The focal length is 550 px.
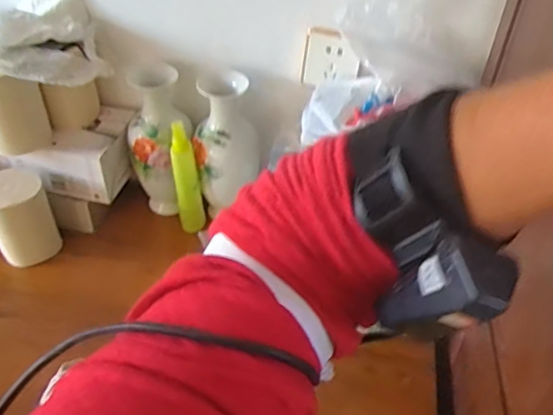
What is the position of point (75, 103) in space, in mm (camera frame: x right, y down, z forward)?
(-292, -151, 813)

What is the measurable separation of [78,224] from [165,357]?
0.712 meters

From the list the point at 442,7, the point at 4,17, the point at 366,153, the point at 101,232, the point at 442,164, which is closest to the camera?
the point at 442,164

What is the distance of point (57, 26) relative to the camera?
78.4 cm

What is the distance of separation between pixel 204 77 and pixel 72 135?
0.235 m

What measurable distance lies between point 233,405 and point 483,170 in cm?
15.0

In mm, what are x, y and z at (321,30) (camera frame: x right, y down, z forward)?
(65, -252, 788)

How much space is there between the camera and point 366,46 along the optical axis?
0.758 metres

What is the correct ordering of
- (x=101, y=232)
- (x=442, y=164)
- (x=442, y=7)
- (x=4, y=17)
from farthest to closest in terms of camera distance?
1. (x=101, y=232)
2. (x=4, y=17)
3. (x=442, y=7)
4. (x=442, y=164)

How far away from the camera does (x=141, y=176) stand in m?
0.890

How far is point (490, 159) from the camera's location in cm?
23.6

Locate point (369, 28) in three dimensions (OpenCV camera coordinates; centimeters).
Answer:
(12.5, -24.1, 74.3)

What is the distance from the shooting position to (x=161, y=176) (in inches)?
34.55

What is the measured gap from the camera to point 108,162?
32.93 inches

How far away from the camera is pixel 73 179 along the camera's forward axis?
842mm

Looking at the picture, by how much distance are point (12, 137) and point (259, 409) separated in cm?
70.5

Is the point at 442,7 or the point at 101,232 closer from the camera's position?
the point at 442,7

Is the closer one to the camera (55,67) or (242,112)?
(55,67)

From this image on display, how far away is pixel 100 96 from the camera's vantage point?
2.842 ft

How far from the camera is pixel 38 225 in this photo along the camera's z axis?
0.834 m

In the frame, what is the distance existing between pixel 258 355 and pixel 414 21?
0.584 m

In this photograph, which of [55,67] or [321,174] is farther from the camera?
[55,67]

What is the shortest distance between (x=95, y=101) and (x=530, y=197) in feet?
2.396
